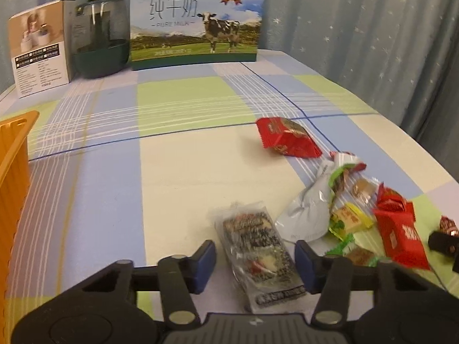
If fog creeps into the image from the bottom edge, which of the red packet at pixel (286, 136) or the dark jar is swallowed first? The red packet
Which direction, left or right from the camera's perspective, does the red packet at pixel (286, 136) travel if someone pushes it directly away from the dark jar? Right
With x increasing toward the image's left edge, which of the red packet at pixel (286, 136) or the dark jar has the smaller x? The red packet
